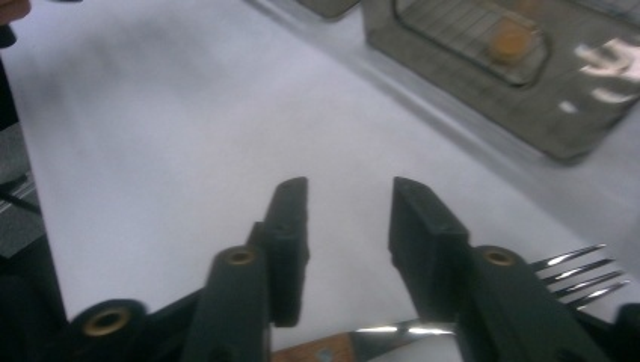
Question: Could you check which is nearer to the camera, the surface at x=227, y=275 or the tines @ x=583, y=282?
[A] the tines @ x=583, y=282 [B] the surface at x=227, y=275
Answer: [B] the surface at x=227, y=275

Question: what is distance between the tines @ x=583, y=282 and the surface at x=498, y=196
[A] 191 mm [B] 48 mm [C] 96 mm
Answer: [B] 48 mm

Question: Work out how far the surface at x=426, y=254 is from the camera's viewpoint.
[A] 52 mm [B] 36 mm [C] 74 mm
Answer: [C] 74 mm

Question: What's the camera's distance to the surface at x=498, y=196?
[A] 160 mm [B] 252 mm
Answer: [A] 160 mm

